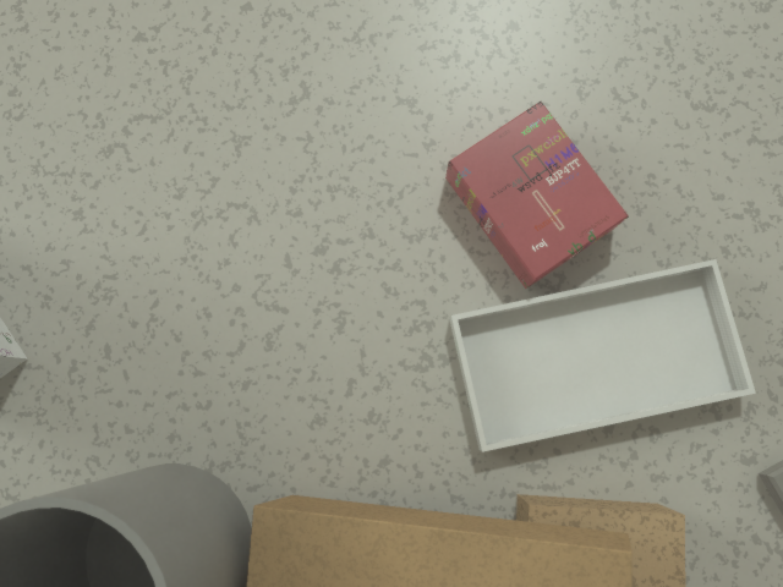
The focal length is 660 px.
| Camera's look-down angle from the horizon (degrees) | 81° |
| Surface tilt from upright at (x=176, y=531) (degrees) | 0° |
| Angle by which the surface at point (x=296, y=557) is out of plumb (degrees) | 74° |
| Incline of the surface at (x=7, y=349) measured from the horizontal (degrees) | 90° |
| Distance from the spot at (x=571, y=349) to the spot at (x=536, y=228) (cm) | 5.9 centimeters |
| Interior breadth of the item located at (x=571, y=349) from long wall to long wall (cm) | 5.6 centimeters |
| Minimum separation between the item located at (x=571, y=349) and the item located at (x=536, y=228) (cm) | 0.6 centimeters |
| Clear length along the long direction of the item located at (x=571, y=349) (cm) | 11.6 centimeters |
